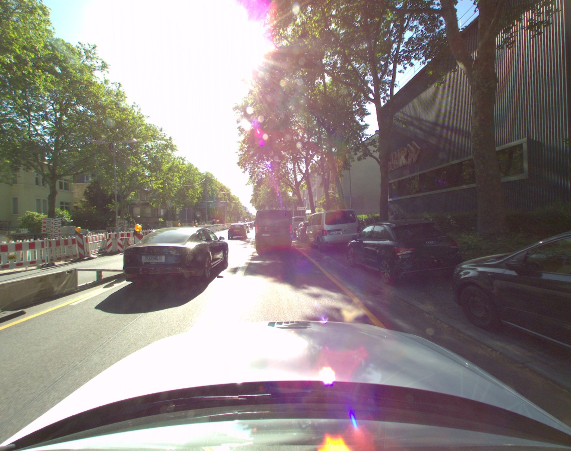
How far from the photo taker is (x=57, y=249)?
10.9 meters

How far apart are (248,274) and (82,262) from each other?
8102mm

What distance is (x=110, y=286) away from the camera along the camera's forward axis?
21.5 feet

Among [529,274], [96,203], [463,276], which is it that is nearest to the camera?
[529,274]

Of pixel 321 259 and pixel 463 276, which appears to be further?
pixel 321 259

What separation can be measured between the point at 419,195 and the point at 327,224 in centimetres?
1292

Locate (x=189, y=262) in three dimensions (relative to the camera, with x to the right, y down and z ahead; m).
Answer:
(-2.17, 0.83, 5.98)

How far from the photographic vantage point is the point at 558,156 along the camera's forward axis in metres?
11.4

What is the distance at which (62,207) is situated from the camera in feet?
127

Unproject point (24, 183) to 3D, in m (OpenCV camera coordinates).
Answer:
(-31.84, -5.03, 32.04)

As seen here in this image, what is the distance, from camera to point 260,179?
114ft

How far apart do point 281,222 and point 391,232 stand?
8176 millimetres

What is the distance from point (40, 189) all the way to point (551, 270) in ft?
156

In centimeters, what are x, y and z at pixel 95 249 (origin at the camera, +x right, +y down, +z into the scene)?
(-962, 119, 1340)

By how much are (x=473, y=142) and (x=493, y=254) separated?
16.1 ft

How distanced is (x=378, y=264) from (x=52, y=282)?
7.37 meters

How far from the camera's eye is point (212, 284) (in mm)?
6484

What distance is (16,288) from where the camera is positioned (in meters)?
4.98

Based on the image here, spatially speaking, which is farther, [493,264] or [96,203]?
[96,203]

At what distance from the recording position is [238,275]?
7583 mm

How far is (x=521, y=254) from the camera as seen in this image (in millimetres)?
3042

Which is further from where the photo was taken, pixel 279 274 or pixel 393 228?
pixel 279 274

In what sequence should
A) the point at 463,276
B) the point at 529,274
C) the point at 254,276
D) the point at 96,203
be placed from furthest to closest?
1. the point at 96,203
2. the point at 254,276
3. the point at 463,276
4. the point at 529,274
